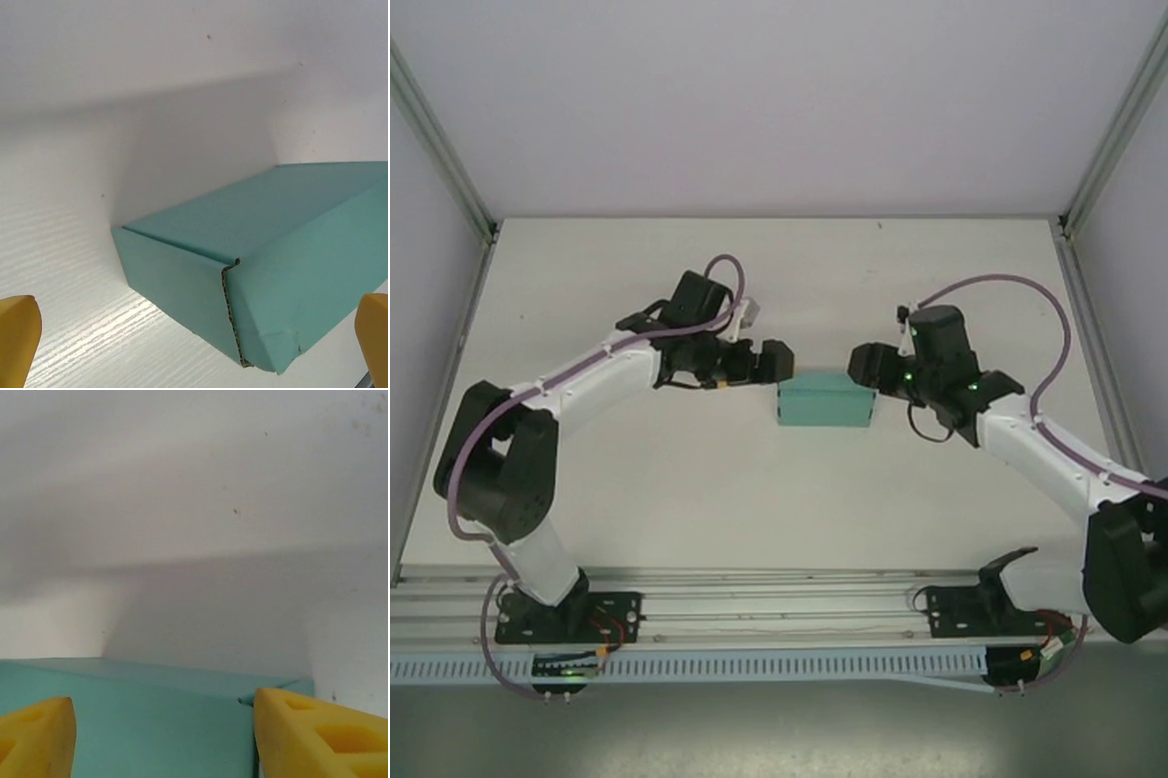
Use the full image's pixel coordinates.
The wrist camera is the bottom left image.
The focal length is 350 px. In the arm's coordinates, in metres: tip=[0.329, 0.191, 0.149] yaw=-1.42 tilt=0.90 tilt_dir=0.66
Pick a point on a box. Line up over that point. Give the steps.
Box: pixel (134, 719)
Going straight down, the gripper lands at: (213, 700)
Gap right in the image: about -0.035 m
Gap up in the image: about -0.008 m
Image right, in the arm's axes = (cos(yaw), sin(yaw)) = (cos(-1.42), sin(-1.42)) = (0.150, -0.989)
Image up, in the arm's axes = (-sin(yaw), cos(yaw)) = (0.989, 0.150)
Move = gap right * image right + gap up * image up = -0.035 * (0.150, -0.989) + (-0.008) * (0.989, 0.150) = (-0.013, 0.033) m
New position = tip + move = (0.329, 0.191) + (-0.013, 0.033) = (0.316, 0.224) m
Length of the move = sqrt((-0.013)^2 + 0.033^2) = 0.035 m
Already lined up (within 0.02 m)? 0.035 >= 0.02, so no
